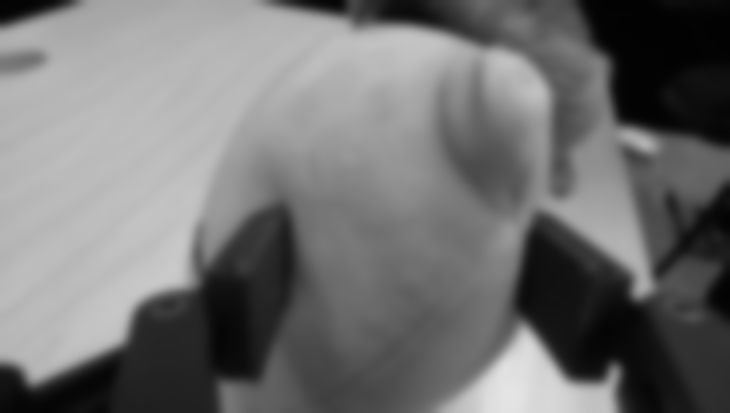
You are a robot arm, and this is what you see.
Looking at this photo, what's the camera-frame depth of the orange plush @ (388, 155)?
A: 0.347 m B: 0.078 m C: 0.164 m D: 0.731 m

B

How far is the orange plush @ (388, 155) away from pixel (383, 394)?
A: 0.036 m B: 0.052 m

B

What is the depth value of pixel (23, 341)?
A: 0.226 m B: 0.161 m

B

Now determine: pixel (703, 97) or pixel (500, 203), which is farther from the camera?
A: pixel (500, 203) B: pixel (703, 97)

B

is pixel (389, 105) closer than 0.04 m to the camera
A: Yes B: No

B

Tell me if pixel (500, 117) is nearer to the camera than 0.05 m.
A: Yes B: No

B

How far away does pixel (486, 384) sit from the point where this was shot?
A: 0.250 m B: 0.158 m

B

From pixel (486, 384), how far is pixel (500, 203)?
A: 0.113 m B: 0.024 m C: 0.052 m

A

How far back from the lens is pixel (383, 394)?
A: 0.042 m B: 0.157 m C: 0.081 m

C

